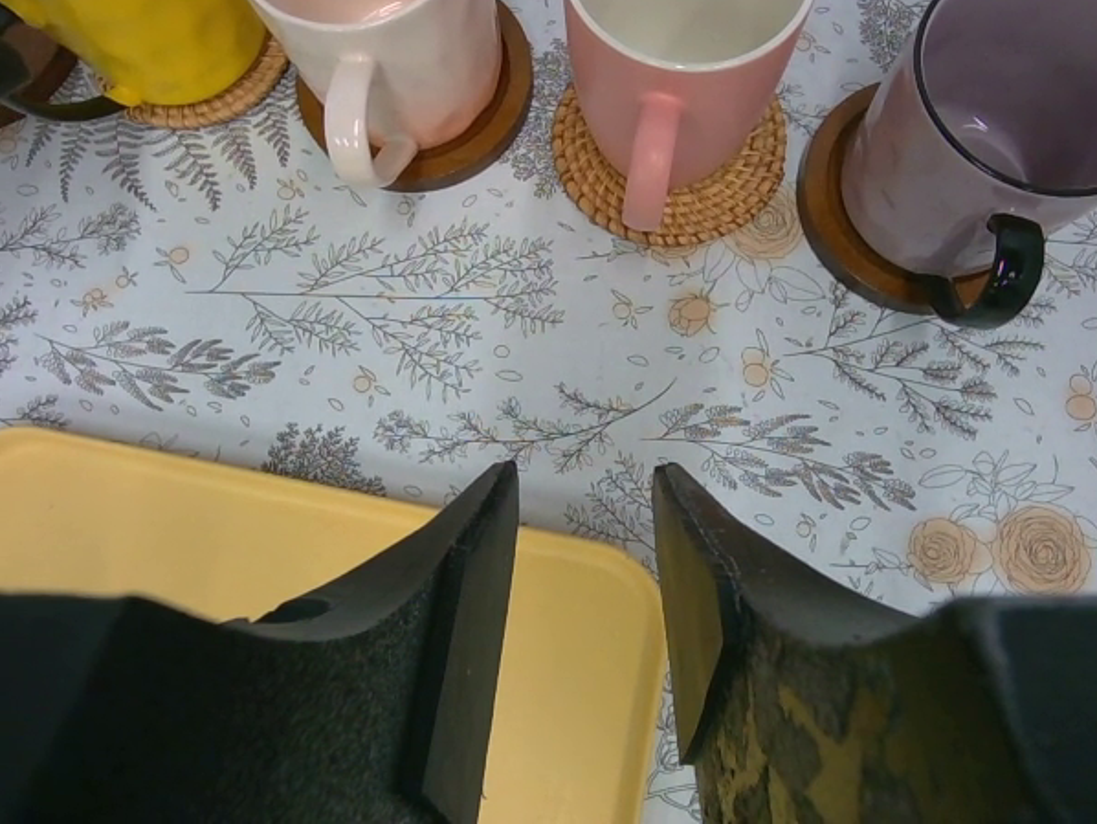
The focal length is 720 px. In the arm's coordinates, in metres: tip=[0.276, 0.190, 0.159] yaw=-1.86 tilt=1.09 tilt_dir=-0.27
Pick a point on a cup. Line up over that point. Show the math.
Cup: pixel (681, 30)
Where the gripper would land: (602, 517)
Gap right in the picture ≈ 0.033 m
Gap up in the picture ≈ 0.191 m
Picture right, in the arm's axes = (cos(yaw), sin(yaw)) = (cos(-1.86), sin(-1.86)) = (-0.285, -0.958)
Picture up, in the arm's axes = (-sin(yaw), cos(yaw)) = (0.958, -0.285)
Move = gap right * picture right + gap up * picture up = 0.033 * (-0.285, -0.958) + 0.191 * (0.958, -0.285) = (0.174, -0.086) m
Goal = tip + move = (0.276, 0.190) + (0.174, -0.086) = (0.450, 0.104) m
Distance to move = sqrt(0.174^2 + (-0.086)^2) = 0.194 m
Lined up already (within 0.02 m)? 0.194 >= 0.02, so no
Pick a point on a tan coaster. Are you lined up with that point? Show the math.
Tan coaster: pixel (714, 208)
Where the gripper would land: (602, 517)
Gap right in the picture ≈ 0.050 m
Gap up in the picture ≈ 0.134 m
Picture right, in the arm's axes = (cos(yaw), sin(yaw)) = (cos(-1.86), sin(-1.86)) = (-0.285, -0.958)
Picture up, in the arm's axes = (-sin(yaw), cos(yaw)) = (0.958, -0.285)
Move = gap right * picture right + gap up * picture up = 0.050 * (-0.285, -0.958) + 0.134 * (0.958, -0.285) = (0.114, -0.086) m
Goal = tip + move = (0.276, 0.190) + (0.114, -0.086) = (0.390, 0.104) m
Distance to move = sqrt(0.114^2 + (-0.086)^2) = 0.143 m
Lined up (within 0.02 m)? 0.143 >= 0.02, so no
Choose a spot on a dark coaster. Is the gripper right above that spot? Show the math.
Dark coaster: pixel (461, 158)
Where the gripper would land: (602, 517)
Gap right in the picture ≈ -0.062 m
Gap up in the picture ≈ 0.156 m
Picture right, in the arm's axes = (cos(yaw), sin(yaw)) = (cos(-1.86), sin(-1.86)) = (-0.285, -0.958)
Picture up, in the arm's axes = (-sin(yaw), cos(yaw)) = (0.958, -0.285)
Move = gap right * picture right + gap up * picture up = -0.062 * (-0.285, -0.958) + 0.156 * (0.958, -0.285) = (0.167, 0.015) m
Goal = tip + move = (0.276, 0.190) + (0.167, 0.015) = (0.443, 0.205) m
Distance to move = sqrt(0.167^2 + 0.015^2) = 0.168 m
Lined up (within 0.02 m)? 0.168 >= 0.02, so no
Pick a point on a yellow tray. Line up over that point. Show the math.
Yellow tray: pixel (94, 516)
Where the gripper would land: (602, 517)
Gap right in the picture ≈ -0.212 m
Gap up in the picture ≈ -0.002 m
Picture right, in the arm's axes = (cos(yaw), sin(yaw)) = (cos(-1.86), sin(-1.86)) = (-0.285, -0.958)
Picture up, in the arm's axes = (-sin(yaw), cos(yaw)) = (0.958, -0.285)
Move = gap right * picture right + gap up * picture up = -0.212 * (-0.285, -0.958) + (-0.002) * (0.958, -0.285) = (0.059, 0.204) m
Goal = tip + move = (0.276, 0.190) + (0.059, 0.204) = (0.335, 0.394) m
Distance to move = sqrt(0.059^2 + 0.204^2) = 0.212 m
Lined up already (within 0.02 m)? 0.212 >= 0.02, so no
